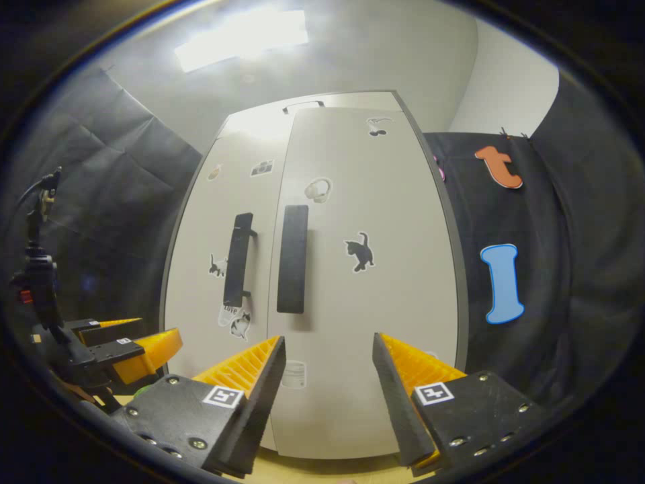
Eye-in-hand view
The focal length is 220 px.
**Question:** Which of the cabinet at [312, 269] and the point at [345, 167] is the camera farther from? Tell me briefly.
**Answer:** Farther: the point at [345, 167]

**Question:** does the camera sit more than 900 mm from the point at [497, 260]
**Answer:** no

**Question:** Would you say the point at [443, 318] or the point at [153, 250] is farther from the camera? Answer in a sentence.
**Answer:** It would be the point at [153, 250].

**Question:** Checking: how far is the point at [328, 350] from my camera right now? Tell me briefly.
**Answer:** Estimated at 237 mm.

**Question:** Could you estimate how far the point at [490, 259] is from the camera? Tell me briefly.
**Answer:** About 558 mm from the camera.

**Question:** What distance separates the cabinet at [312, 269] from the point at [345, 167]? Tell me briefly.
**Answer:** Close to 206 mm.

